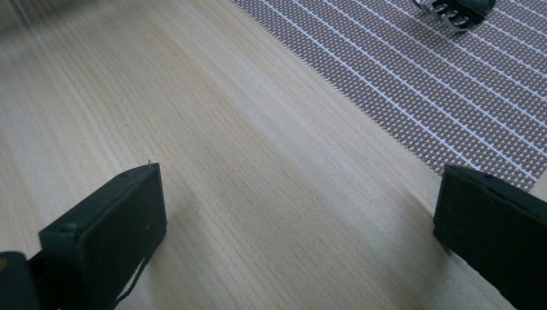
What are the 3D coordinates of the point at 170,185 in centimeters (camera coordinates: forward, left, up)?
(10.3, 3.8, -1.1)

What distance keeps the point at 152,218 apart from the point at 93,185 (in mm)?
45

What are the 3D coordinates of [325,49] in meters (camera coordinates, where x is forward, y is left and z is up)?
(0.133, -0.025, 0.050)

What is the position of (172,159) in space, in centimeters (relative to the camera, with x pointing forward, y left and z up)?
(10.8, 3.9, -0.2)

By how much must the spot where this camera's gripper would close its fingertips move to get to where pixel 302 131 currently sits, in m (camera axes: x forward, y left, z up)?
(0.000, -0.003, 0.016)

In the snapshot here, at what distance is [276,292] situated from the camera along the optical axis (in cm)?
8.7

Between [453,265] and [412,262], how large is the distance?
1.3cm

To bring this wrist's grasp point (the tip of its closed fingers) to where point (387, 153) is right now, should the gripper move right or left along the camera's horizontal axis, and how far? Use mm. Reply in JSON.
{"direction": "right", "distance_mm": 35}

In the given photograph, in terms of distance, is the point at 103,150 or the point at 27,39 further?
the point at 27,39

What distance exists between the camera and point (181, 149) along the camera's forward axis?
110 millimetres

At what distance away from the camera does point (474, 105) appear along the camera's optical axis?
0.118 meters

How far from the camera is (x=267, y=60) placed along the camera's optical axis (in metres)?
0.130

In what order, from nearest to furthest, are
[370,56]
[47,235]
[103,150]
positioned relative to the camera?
[47,235]
[103,150]
[370,56]

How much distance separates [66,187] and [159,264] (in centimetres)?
4.7

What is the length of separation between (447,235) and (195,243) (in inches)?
3.04

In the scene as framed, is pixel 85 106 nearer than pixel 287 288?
No

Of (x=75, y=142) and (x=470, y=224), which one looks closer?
(x=470, y=224)

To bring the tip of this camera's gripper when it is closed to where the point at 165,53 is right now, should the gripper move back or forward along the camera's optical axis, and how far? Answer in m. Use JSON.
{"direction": "forward", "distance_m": 0.020}

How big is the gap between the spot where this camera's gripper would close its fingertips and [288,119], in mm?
21

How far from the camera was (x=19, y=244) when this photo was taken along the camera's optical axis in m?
0.093

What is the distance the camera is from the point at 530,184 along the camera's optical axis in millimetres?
102

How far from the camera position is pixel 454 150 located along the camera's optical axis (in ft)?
0.355

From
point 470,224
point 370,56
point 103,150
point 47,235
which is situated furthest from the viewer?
point 370,56

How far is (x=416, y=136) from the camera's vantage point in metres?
0.111

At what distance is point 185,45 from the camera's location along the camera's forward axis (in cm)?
13.5

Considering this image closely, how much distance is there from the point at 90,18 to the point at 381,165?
159 millimetres

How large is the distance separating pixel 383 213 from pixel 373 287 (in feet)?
0.080
